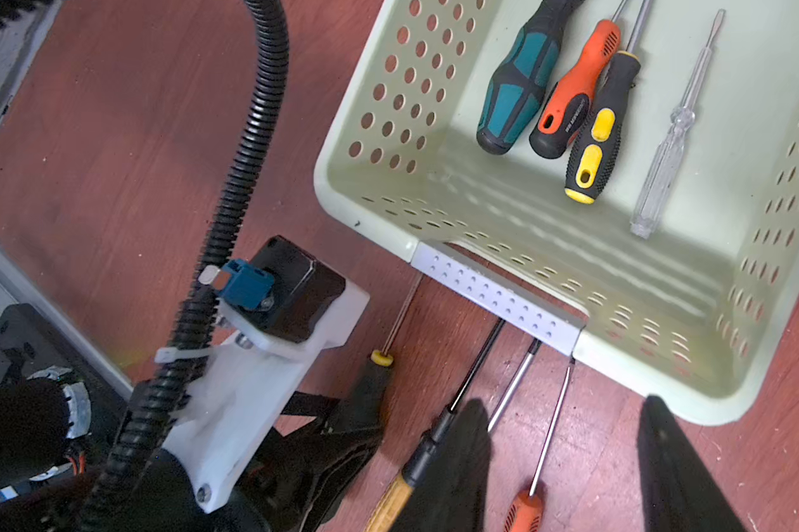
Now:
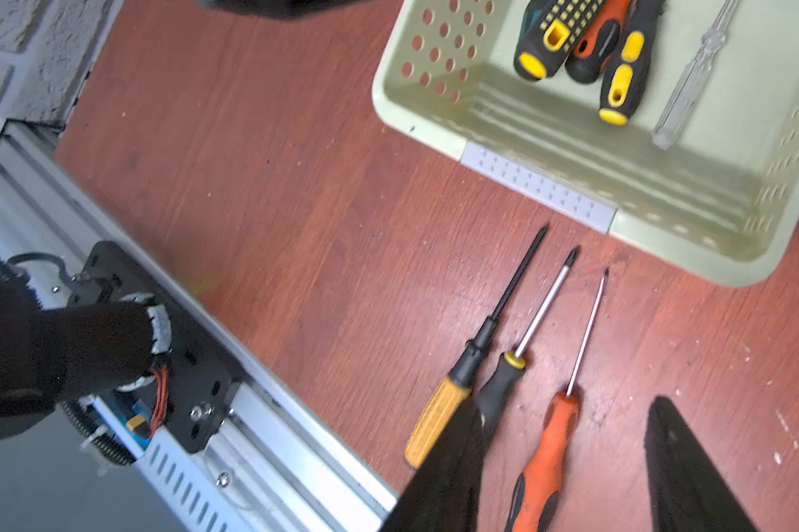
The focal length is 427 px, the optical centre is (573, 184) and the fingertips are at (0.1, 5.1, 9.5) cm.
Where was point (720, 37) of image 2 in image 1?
[689, 115]
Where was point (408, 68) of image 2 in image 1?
[356, 147]
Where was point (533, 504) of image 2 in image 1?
out of view
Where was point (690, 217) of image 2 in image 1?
[662, 305]
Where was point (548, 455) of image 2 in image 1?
out of view
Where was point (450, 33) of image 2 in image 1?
[406, 104]
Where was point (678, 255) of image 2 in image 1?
[649, 384]
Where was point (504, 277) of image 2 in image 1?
[464, 359]
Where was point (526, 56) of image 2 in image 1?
[489, 131]
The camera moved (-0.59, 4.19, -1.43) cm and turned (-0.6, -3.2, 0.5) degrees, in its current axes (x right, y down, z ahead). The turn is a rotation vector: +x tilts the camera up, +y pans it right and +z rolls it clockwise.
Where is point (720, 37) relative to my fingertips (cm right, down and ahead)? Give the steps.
Match in image 1: (689, 115)
Lens distortion: small, but non-square pixels can throw off triangulation
Estimated depth ≈ 25.4 cm
Right of the camera ≈ 8.7 cm
Down from the camera ≈ -8.1 cm
Offset = (right, down, depth) - fingertips = (8.7, -8.1, 25.4) - (0.1, 5.1, 9.5) = (8.6, -13.2, 15.9) cm
Between the fingers? no
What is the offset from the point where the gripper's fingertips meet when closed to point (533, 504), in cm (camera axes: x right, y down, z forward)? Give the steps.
Match in image 1: out of view, so can't triangulate
Estimated depth ≈ 24.2 cm
Right of the camera ≈ -2.3 cm
Down from the camera ≈ 17.0 cm
Offset = (right, down, depth) - fingertips = (-2.3, 17.0, 24.2) - (0.1, 5.1, 9.5) = (-2.4, 11.9, 14.7) cm
Between the fingers? no
